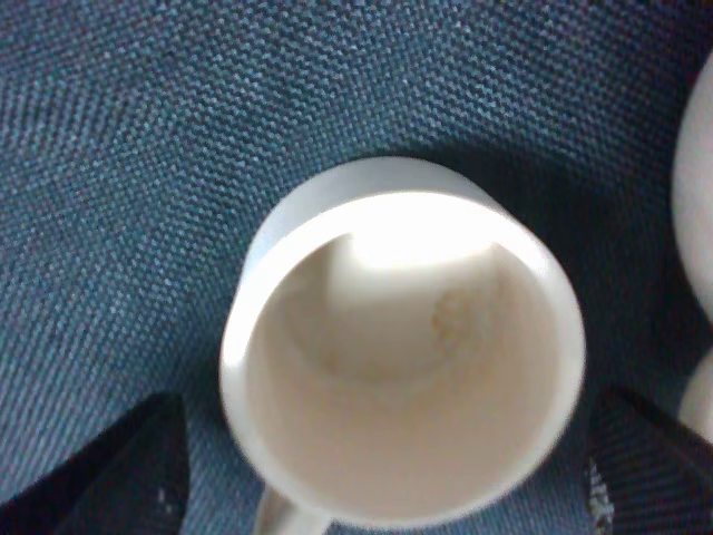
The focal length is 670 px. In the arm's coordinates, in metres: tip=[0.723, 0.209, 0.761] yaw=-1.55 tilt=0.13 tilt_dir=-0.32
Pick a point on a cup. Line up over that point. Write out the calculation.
Cup: at (401, 347)
Going straight down, the gripper lands at: (381, 436)
Offset right in the image ≈ 0.005 m
Offset up in the image ≈ 0.012 m
Image right, in the arm's axes = (cos(yaw), sin(yaw)) = (cos(-1.55), sin(-1.55)) = (0.021, -1.000)
Image up, in the arm's axes = (-sin(yaw), cos(yaw)) = (1.000, 0.021)
Move = offset right * image right + offset up * image up = 0.005 * (0.021, -1.000) + 0.012 * (1.000, 0.021) = (0.012, -0.005) m
New position = tip + move = (0.723, 0.209) + (0.012, -0.005) = (0.735, 0.204) m
Length of the move = sqrt(0.012^2 + (-0.005)^2) = 0.013 m
Lined up already (within 0.02 m)? 0.013 < 0.02, so yes
